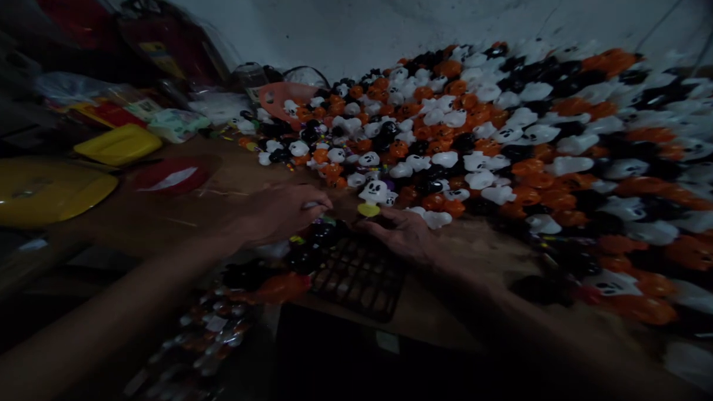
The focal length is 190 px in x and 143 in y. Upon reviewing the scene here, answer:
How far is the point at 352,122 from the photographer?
1.254 feet

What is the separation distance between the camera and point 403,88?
423mm

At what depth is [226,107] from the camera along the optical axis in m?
0.61

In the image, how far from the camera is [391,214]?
0.26 m

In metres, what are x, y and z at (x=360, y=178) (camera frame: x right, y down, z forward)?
(0.007, -0.061, 0.376)

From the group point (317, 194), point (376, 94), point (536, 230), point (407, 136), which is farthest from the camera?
point (376, 94)

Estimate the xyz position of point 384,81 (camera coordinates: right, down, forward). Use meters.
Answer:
(0.072, -0.404, 0.455)

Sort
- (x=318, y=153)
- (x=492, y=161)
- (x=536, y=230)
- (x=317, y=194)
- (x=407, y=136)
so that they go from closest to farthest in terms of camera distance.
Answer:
(x=317, y=194)
(x=536, y=230)
(x=492, y=161)
(x=407, y=136)
(x=318, y=153)

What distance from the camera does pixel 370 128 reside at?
0.38 metres

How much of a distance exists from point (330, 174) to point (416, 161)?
0.17 m

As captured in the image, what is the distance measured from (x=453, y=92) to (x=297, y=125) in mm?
351

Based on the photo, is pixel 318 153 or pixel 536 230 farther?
pixel 318 153

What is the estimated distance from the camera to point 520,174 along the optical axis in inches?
11.61

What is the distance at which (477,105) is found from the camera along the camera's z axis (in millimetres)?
347

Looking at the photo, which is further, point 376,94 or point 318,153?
point 376,94

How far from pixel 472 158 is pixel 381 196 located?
20.6 centimetres

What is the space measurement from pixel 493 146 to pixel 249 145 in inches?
21.93

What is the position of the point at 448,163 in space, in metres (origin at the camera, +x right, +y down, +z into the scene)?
(0.163, -0.088, 0.324)

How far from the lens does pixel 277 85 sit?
0.48 meters

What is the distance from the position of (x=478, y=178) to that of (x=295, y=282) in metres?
0.33

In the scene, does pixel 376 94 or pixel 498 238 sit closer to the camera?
pixel 498 238

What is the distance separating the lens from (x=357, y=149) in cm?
39.1

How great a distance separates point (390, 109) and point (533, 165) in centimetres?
31.4
